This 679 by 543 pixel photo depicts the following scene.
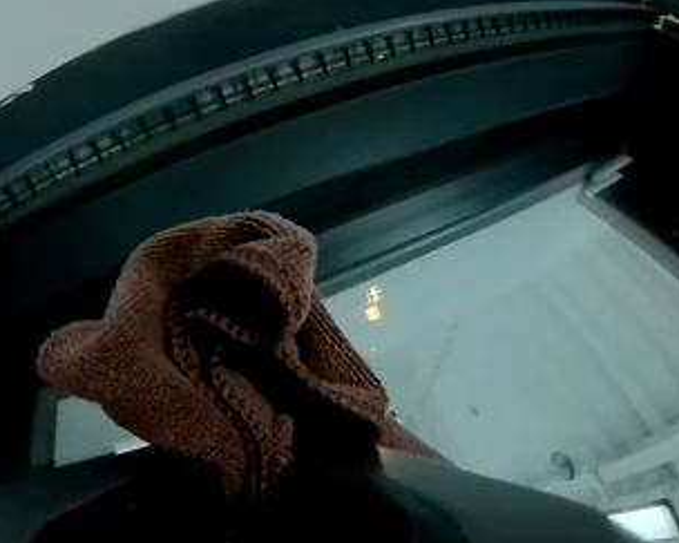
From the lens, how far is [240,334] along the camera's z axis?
8.1cm

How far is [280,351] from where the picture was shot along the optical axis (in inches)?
3.21

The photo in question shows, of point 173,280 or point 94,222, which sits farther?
point 94,222

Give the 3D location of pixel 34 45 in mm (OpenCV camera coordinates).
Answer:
(-163, -131, 119)

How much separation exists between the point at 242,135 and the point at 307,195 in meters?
0.067

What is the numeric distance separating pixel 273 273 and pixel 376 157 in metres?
0.182

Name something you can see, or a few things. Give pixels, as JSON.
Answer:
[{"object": "glass", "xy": [555, 358]}]

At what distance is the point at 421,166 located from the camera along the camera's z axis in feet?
0.856

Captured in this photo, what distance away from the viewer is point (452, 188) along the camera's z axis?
292mm

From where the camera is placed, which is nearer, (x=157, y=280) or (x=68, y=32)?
(x=157, y=280)

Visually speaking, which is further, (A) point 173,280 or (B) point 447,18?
(B) point 447,18

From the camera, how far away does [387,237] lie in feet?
0.989

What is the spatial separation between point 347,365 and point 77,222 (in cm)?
18.3

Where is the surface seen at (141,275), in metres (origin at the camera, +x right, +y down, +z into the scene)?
(-0.056, 0.001, 0.086)

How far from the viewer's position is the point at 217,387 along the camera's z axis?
80 millimetres

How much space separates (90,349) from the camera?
6.9cm

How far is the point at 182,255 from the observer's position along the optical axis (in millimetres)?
94

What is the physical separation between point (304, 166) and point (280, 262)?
14.9 cm
